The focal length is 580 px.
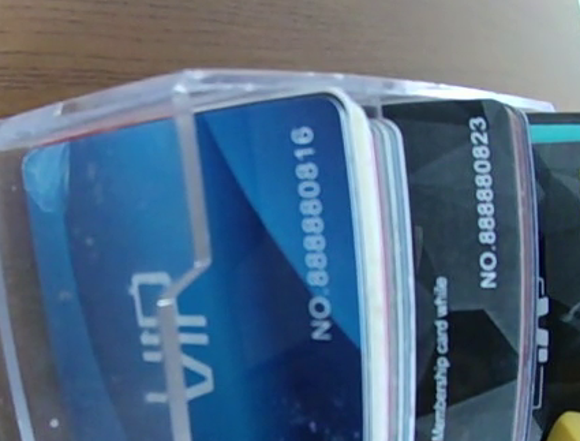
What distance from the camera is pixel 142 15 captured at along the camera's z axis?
11.4 centimetres

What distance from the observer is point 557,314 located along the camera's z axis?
0.372 ft

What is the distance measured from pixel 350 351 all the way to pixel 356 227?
1.6 centimetres

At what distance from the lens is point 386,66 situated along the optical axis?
0.182m

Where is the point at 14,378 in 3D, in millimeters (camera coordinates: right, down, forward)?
(-47, 27, 89)

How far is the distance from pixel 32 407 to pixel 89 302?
0.025 meters

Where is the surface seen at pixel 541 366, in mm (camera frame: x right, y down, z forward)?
(57, 29, 115)

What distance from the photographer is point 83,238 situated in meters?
0.082

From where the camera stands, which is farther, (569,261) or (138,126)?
(569,261)

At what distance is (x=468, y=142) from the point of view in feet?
0.285

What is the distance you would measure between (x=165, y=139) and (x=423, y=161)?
39mm

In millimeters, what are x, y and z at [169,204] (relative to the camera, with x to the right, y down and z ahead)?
(-16, -2, 76)

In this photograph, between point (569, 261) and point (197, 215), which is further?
point (569, 261)

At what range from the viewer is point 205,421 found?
0.258 feet

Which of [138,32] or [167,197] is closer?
[167,197]

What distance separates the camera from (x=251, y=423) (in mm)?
77

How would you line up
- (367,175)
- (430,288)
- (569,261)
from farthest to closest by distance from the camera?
(569,261) → (430,288) → (367,175)

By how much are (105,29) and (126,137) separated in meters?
0.044

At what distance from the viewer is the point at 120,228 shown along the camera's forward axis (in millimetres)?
79

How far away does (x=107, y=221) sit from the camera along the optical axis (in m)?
0.080

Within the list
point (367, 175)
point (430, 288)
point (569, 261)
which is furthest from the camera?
point (569, 261)

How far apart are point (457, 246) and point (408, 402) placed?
0.083 ft
